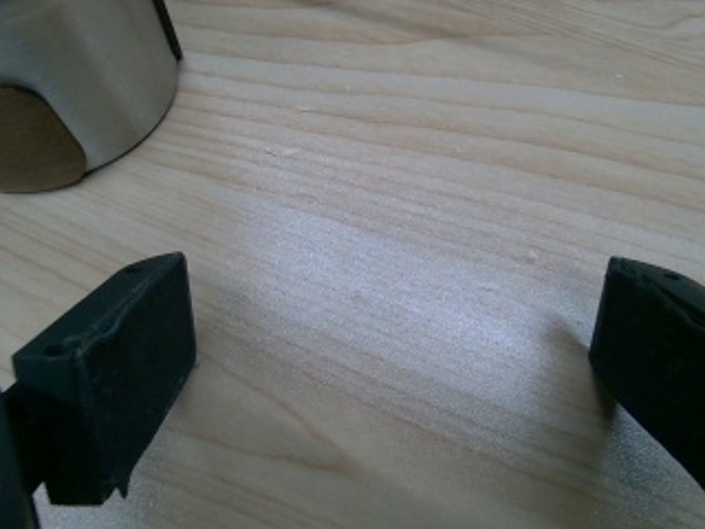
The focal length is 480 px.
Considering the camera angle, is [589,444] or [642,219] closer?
[589,444]

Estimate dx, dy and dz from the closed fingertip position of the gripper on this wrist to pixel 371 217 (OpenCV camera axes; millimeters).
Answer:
(-4, -18, 3)

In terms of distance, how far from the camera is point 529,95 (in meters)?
0.133

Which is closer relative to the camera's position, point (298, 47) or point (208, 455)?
point (208, 455)

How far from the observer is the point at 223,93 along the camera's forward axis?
13.3 cm

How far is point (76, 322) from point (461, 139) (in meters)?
0.099

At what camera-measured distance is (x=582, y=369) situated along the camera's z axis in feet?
0.324

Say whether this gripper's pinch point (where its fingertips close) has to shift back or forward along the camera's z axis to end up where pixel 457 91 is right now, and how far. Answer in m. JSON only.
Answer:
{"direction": "forward", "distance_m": 0.021}

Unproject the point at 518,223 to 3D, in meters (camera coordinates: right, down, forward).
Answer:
(0.040, -0.010, 0.114)

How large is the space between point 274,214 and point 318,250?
15 millimetres

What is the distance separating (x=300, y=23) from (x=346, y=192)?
65mm

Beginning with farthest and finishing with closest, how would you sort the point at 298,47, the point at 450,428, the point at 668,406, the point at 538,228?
the point at 298,47 → the point at 538,228 → the point at 450,428 → the point at 668,406

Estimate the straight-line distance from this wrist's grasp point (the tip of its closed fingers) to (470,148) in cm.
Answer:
4.4

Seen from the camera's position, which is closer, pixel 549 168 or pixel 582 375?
pixel 582 375

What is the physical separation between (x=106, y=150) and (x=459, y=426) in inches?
4.08

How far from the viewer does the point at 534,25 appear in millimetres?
146

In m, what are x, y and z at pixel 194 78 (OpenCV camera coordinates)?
(-0.045, -0.053, 0.136)

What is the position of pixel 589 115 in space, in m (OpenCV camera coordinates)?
(0.064, -0.040, 0.130)

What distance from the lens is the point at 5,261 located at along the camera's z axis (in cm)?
11.0

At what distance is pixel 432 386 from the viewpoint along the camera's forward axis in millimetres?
97

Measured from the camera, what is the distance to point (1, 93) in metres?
0.093

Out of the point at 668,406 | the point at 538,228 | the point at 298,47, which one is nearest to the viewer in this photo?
the point at 668,406

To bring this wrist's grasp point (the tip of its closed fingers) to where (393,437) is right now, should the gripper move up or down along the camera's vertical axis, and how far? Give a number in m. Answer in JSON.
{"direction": "down", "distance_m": 0.027}

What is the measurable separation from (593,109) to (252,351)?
0.111m

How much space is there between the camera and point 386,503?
8.7 cm

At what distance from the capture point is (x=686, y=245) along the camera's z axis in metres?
0.112

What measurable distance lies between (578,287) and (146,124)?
0.370 feet
